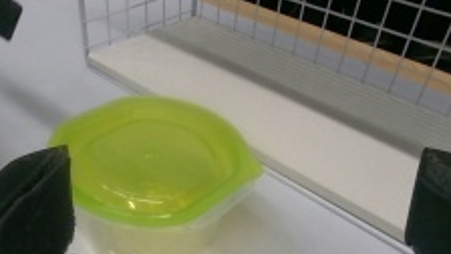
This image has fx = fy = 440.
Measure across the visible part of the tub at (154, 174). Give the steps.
True size ≈ 10.3 cm
Edges: (123, 97), (199, 250)
Size in the image = √((199 − 123)² + (250 − 97)²) = 171 px
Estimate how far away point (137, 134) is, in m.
0.25
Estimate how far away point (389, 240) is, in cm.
27.0
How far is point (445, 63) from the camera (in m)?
0.44
